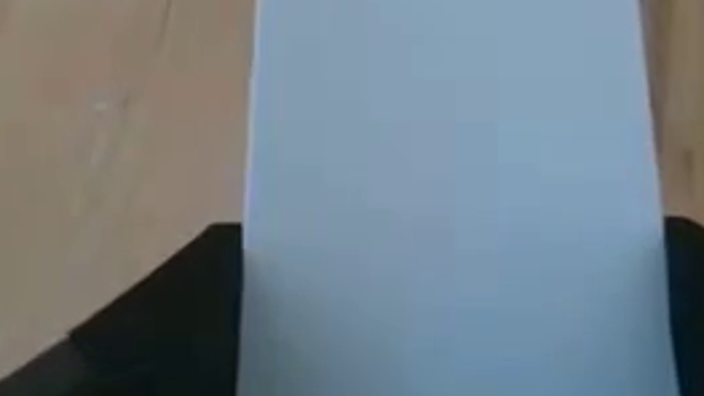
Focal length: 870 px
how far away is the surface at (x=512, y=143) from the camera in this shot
10.3 cm.
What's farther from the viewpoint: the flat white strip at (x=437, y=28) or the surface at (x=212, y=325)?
The flat white strip at (x=437, y=28) is further.
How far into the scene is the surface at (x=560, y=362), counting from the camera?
Around 9.6 cm.
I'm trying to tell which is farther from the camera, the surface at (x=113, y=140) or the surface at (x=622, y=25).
The surface at (x=113, y=140), it's more distant.
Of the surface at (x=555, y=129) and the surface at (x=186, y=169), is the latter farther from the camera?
Yes
